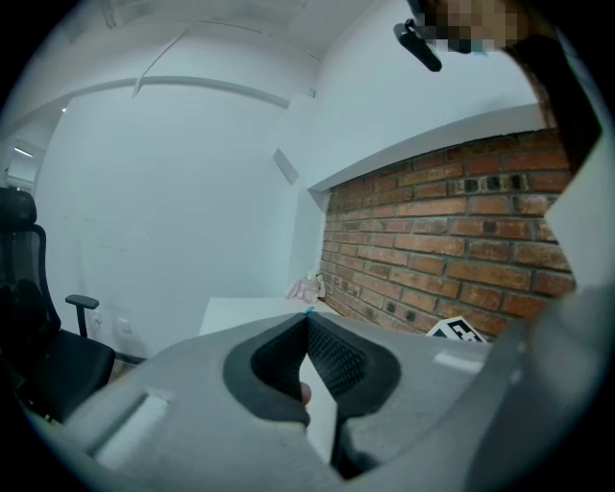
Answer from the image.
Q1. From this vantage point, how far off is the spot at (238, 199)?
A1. 31.7 inches.

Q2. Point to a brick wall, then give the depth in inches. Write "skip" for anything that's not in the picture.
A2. (431, 241), 14.2 inches

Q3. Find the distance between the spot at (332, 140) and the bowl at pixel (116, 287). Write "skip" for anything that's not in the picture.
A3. skip

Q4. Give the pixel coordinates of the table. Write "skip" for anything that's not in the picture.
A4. (241, 308)

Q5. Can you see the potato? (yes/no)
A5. No.

